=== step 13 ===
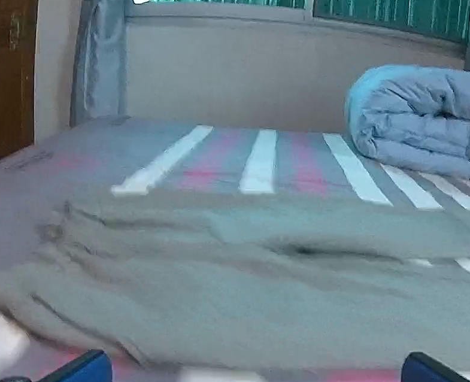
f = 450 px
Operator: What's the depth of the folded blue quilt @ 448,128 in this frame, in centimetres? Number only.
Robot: 103.3
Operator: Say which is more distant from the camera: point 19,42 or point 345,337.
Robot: point 19,42
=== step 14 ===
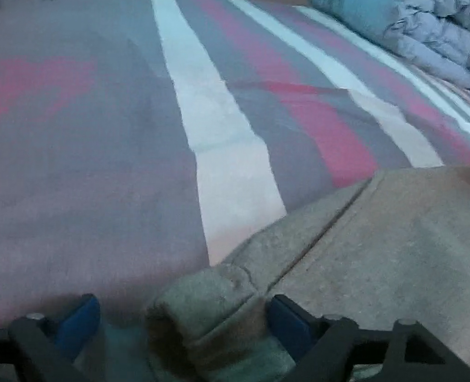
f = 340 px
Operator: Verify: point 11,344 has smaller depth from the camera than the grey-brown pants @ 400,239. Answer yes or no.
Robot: yes
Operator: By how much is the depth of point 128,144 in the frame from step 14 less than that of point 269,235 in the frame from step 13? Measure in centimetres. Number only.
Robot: 30.9
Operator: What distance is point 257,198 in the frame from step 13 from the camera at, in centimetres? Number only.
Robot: 68.3
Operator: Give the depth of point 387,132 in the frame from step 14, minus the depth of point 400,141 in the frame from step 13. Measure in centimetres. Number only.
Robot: -71.6
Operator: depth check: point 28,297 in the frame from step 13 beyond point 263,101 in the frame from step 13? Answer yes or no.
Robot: no
